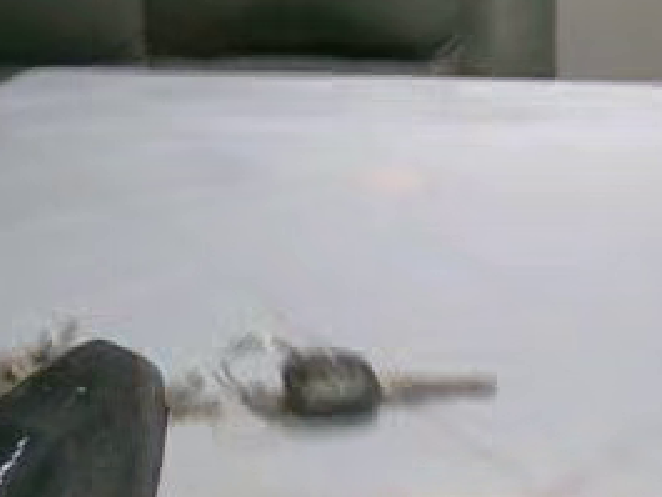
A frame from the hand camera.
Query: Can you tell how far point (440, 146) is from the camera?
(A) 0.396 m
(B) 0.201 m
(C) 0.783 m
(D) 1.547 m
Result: C
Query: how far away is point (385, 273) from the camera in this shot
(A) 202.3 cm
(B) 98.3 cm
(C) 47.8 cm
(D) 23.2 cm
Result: C
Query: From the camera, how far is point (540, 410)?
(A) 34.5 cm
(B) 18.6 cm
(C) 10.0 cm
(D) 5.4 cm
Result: A
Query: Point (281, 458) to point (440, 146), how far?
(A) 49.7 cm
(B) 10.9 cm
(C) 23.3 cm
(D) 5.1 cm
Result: A
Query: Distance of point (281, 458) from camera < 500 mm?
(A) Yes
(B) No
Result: A
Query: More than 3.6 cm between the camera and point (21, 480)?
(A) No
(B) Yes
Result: B
